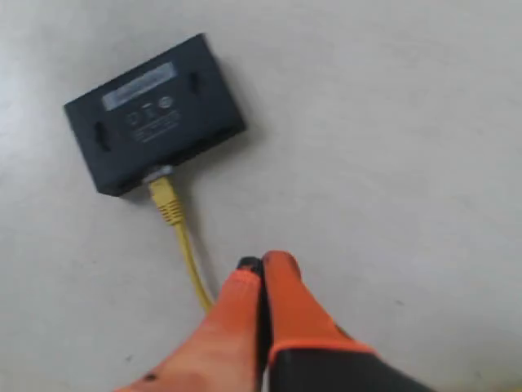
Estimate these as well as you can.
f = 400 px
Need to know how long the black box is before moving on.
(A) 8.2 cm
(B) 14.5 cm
(A)
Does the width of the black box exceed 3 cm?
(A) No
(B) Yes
(B)
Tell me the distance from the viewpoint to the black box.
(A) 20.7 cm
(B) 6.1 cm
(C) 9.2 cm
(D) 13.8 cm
(A)
